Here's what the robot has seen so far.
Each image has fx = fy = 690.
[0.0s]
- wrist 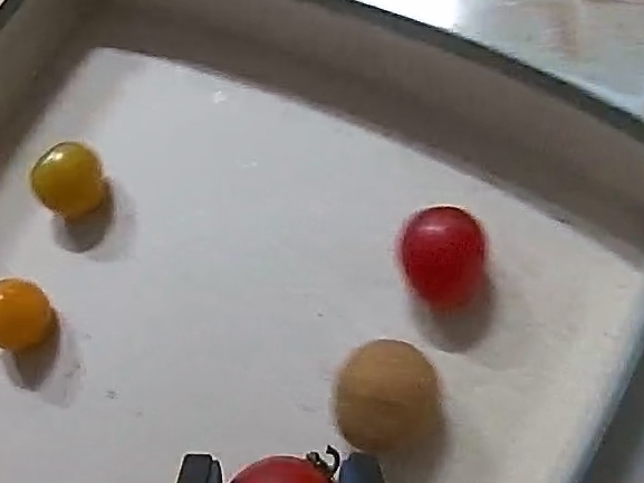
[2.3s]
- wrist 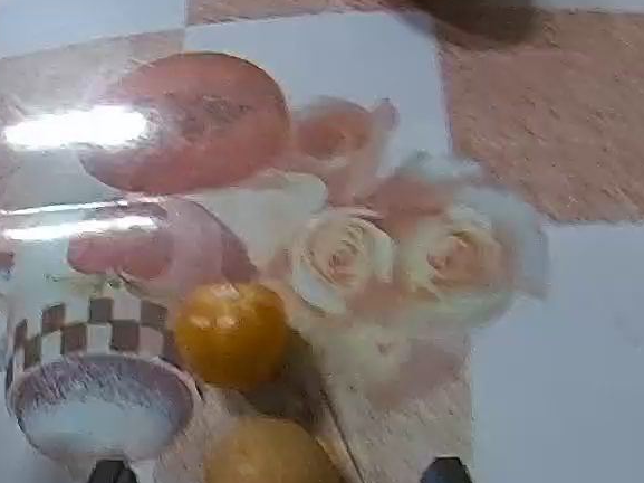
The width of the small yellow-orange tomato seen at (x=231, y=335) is 22 millimetres.
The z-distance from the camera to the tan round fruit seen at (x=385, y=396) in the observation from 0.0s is 146 millimetres.
